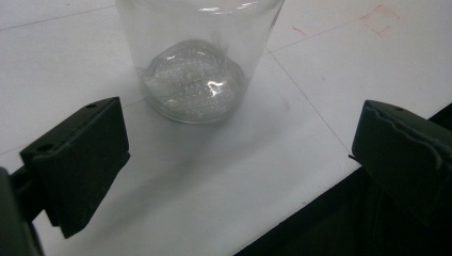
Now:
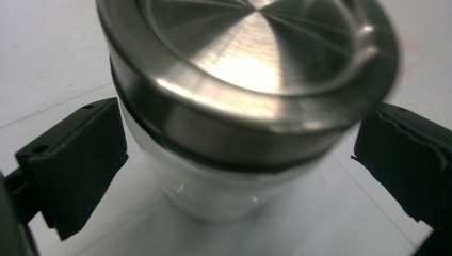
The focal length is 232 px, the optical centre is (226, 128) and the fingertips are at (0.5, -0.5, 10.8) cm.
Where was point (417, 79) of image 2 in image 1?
[390, 39]
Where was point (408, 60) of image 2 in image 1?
[385, 23]
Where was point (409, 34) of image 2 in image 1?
[391, 2]
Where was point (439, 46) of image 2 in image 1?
[416, 16]
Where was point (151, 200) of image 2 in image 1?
[131, 100]
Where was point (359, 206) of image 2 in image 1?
[315, 128]
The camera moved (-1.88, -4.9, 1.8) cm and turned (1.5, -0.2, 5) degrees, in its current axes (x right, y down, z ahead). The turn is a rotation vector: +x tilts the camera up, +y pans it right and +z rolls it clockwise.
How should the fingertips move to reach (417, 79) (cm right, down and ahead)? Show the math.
Same point in image 1: (390, 39)
Lens distortion: small
Corrected for the turn = (390, 39) rotated by (-1.5, 0.2, -5) degrees = (381, 32)
Parallax in y = 32 - 79 = -47 px
Pixels from centre = 32 - 128 = -96 px
Depth = (focal length × move down - pixels from centre × move ahead) / parallax = (232 × (-4.9) - (-96) × 1.8) / (-47) = (-1136.8 - (-172.8)) / (-47) = -964 / (-47) = 20.5 cm
Right of the camera ≈ 17.1 cm
Down from the camera ≈ -4.4 cm
Offset = (right, down, depth) - fingertips = (17.1, -4.4, 20.5) - (0.5, -0.5, 10.8) = (16.6, -3.9, 9.7) cm
Would the fingertips close on that exact spot? no
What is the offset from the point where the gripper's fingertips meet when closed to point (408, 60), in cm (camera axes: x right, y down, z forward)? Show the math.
Same point in image 1: (385, 23)
Lens distortion: small
Corrected for the turn = (385, 23) rotated by (-1.5, 0.2, -5) degrees = (375, 17)
Parallax in y = 17 - 60 = -43 px
Pixels from centre = 17 - 128 = -111 px
Depth = (focal length × move down - pixels from centre × move ahead) / parallax = (232 × (-4.9) - (-111) × 1.8) / (-43) = (-1136.8 - (-199.8)) / (-43) = -937 / (-43) = 21.8 cm
Right of the camera ≈ 17.3 cm
Down from the camera ≈ -6.5 cm
Offset = (right, down, depth) - fingertips = (17.3, -6.5, 21.8) - (0.5, -0.5, 10.8) = (16.8, -6.0, 11.0) cm
Would the fingertips close on that exact spot? no
